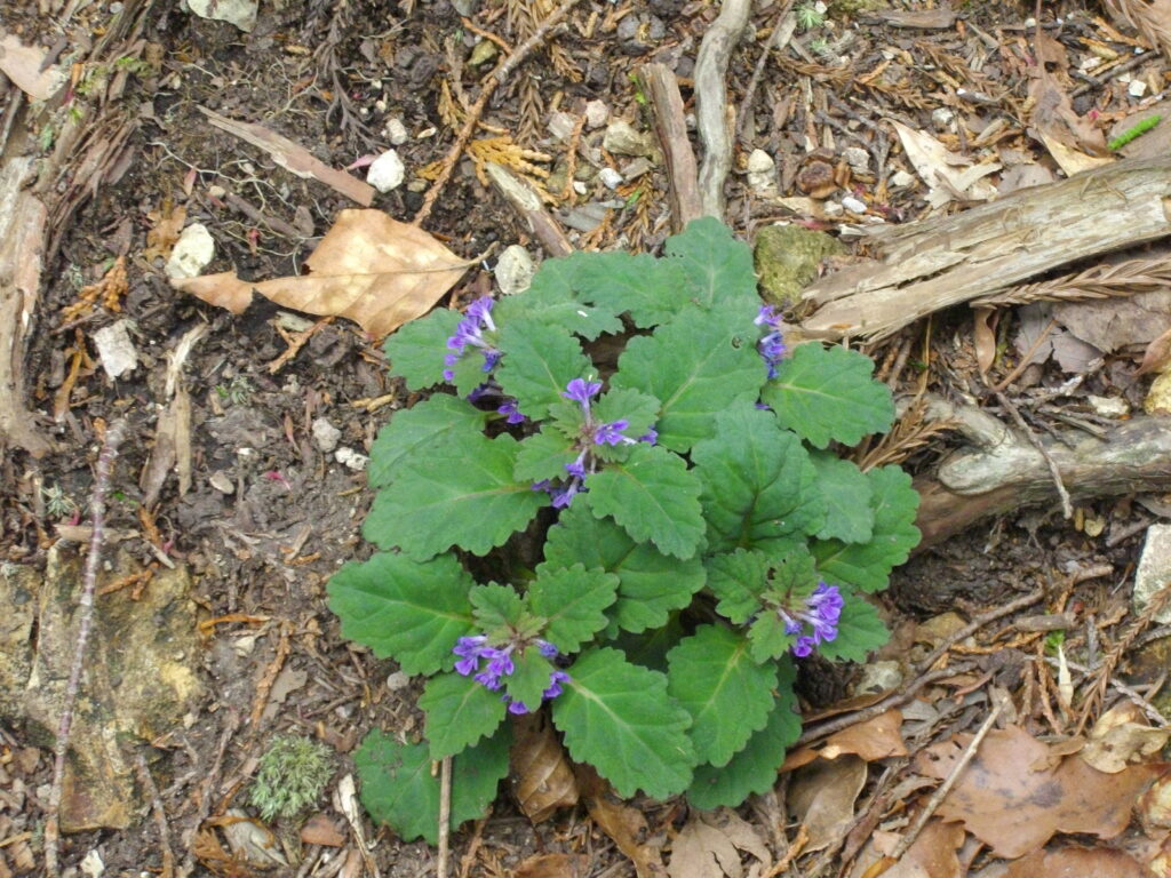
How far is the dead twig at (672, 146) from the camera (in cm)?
94.0
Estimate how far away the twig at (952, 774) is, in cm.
84.4
